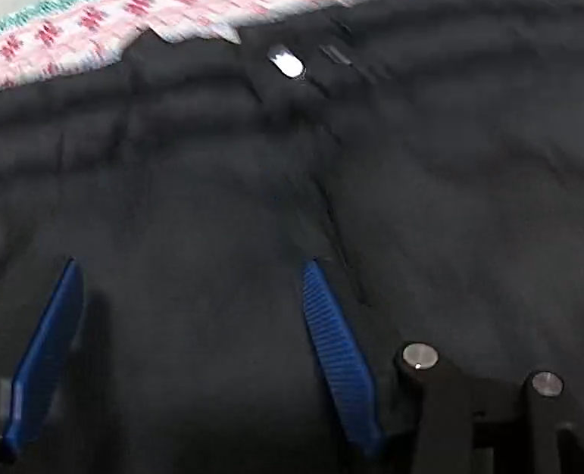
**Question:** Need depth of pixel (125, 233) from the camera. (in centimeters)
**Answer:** 13.9 cm

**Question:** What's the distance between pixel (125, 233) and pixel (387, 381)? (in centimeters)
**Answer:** 9.5 cm

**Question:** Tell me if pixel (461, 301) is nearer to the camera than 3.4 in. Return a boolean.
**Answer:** False

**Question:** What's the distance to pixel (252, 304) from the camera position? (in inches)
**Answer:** 5.2 in

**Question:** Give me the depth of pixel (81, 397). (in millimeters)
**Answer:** 116 mm

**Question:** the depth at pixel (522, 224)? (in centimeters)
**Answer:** 13.7 cm

